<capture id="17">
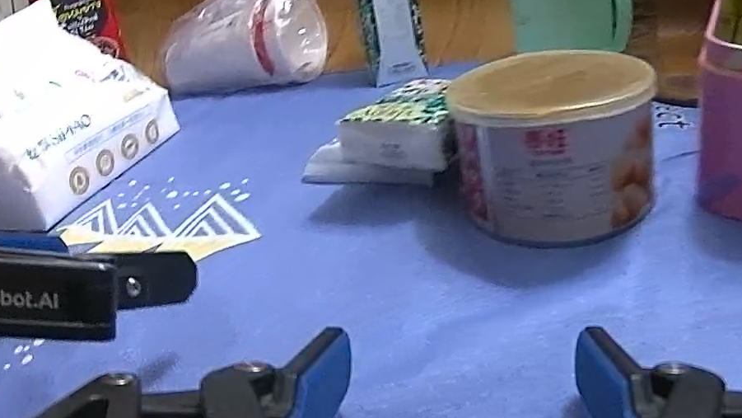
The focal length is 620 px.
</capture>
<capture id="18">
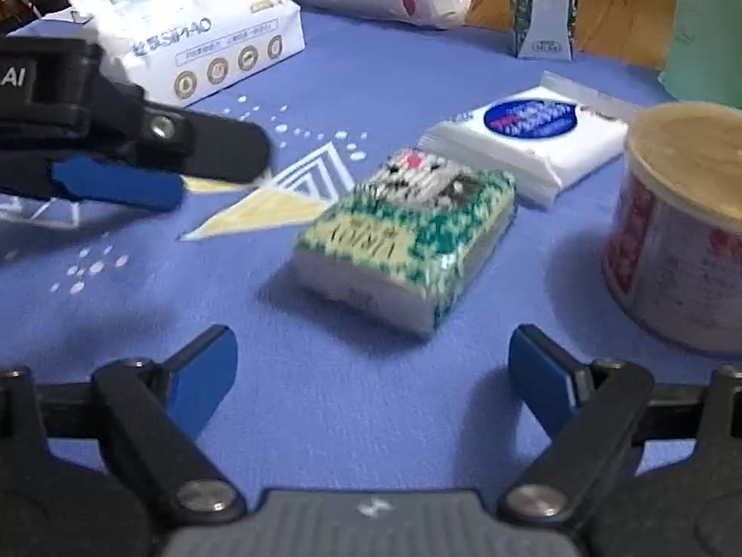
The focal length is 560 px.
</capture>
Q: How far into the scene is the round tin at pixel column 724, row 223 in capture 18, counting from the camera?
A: approx. 13.4cm
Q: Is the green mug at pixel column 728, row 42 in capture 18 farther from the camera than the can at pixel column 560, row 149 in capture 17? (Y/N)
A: Y
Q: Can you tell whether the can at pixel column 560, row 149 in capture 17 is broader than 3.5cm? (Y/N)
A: Y
